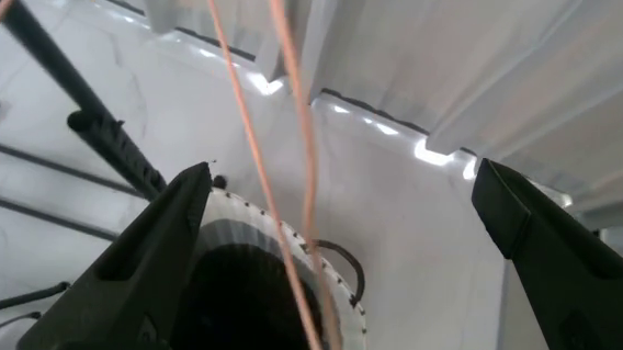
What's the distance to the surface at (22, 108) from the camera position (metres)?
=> 1.105 m
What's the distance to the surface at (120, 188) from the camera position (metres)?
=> 1.071 m
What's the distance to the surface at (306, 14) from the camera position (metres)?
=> 0.983 m
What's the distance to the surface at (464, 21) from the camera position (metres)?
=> 0.867 m
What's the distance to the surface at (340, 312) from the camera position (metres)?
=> 0.730 m
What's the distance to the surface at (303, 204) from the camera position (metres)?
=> 1.155 m
